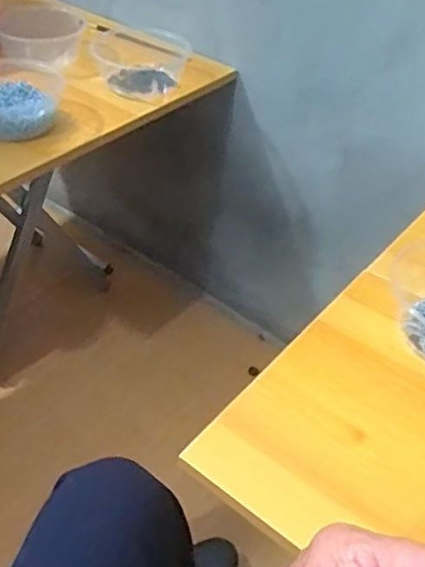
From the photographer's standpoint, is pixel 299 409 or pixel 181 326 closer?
pixel 299 409

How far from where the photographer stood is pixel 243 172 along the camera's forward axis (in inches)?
41.55

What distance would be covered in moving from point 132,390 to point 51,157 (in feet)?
1.594

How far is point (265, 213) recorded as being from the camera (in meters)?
1.071

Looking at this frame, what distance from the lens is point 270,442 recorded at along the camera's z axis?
1.525 ft

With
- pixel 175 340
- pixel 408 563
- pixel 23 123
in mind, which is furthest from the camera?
pixel 175 340

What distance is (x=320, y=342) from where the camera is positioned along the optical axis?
1.786 ft

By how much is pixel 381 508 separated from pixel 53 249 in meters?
1.067

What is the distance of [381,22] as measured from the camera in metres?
0.790

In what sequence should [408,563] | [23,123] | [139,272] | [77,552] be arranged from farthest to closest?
[139,272], [23,123], [77,552], [408,563]

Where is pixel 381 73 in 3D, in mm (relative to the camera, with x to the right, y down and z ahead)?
(218, -271, 820)

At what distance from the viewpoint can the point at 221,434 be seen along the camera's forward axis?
1.521 ft

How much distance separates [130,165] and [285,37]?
47.5cm

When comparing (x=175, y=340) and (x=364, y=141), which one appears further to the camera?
(x=175, y=340)

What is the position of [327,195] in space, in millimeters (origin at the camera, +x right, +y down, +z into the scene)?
(177, -135, 968)

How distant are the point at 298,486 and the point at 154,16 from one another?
2.729 ft

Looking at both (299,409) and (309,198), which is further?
(309,198)

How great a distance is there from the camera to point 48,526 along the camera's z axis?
453 millimetres

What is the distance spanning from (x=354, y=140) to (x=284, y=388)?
0.504 m

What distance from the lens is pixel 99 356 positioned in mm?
1123

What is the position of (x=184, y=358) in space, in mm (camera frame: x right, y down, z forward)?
(-52, 136, 1113)

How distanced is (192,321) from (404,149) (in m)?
0.543

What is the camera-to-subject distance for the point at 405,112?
82.8 centimetres
